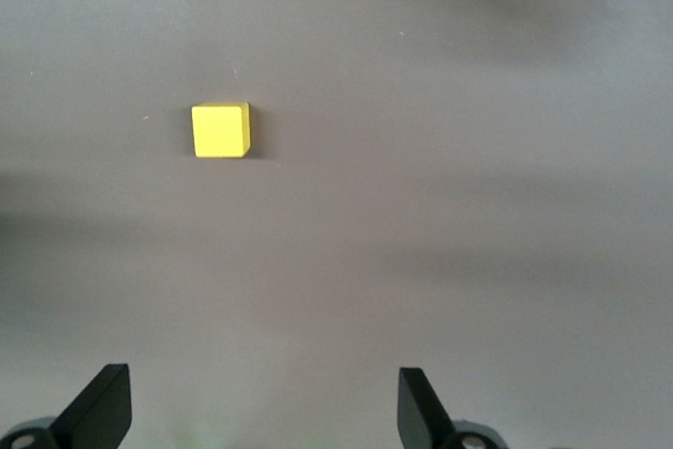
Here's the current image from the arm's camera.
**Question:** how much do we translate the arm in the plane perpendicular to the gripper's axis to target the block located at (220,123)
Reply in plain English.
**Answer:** 6.3 cm to the left and 11.4 cm up should do it.

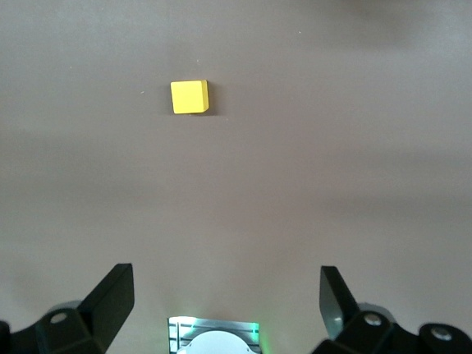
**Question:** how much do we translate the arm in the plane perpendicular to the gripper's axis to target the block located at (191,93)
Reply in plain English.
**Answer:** 7.9 cm to the left and 12.2 cm up should do it.

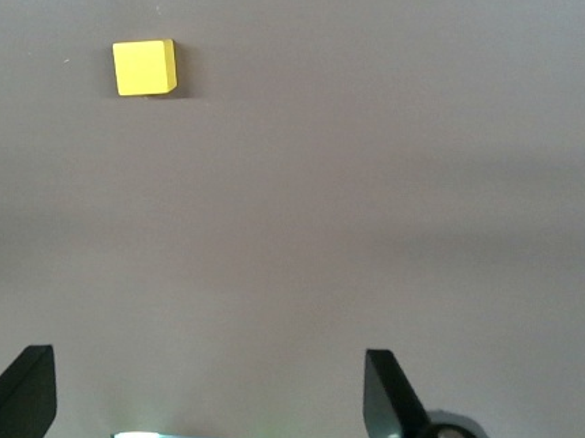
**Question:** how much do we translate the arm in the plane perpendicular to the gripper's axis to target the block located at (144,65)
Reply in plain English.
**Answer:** 8.6 cm to the left and 12.0 cm up should do it.

